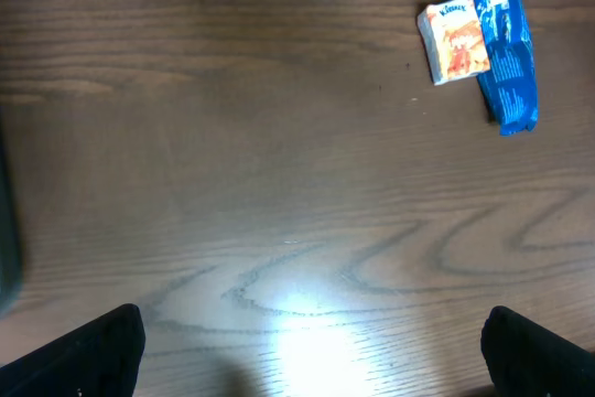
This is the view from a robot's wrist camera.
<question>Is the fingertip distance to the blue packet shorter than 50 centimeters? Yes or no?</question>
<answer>Yes</answer>
